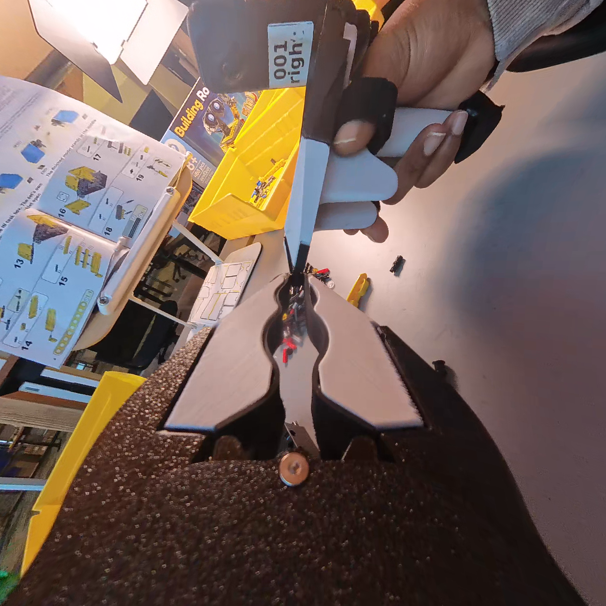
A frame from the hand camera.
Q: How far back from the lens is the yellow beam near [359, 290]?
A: It's 0.241 meters away.
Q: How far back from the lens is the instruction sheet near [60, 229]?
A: It's 0.341 meters away.
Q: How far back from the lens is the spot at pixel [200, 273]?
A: It's 2.098 meters away.
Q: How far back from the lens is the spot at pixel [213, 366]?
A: It's 0.080 meters away.
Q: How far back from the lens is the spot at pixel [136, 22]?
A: It's 0.550 meters away.
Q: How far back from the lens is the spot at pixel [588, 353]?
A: It's 0.123 meters away.
